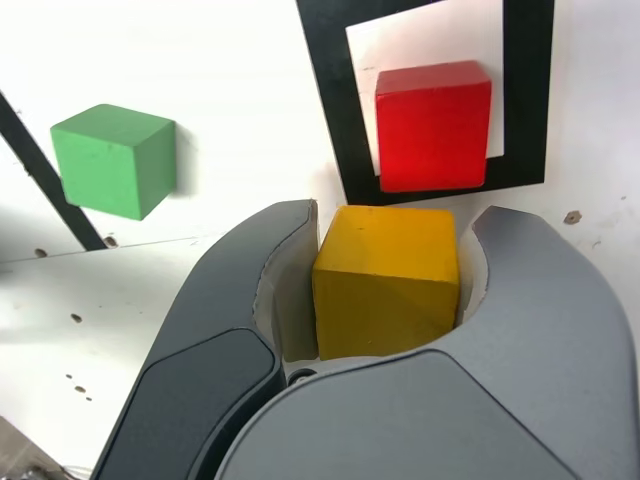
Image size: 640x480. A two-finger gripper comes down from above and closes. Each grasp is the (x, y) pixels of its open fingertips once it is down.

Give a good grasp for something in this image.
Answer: [[55, 106], [204, 196]]

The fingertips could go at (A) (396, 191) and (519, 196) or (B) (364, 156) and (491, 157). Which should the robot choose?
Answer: B

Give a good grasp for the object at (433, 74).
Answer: [[355, 123], [504, 109]]

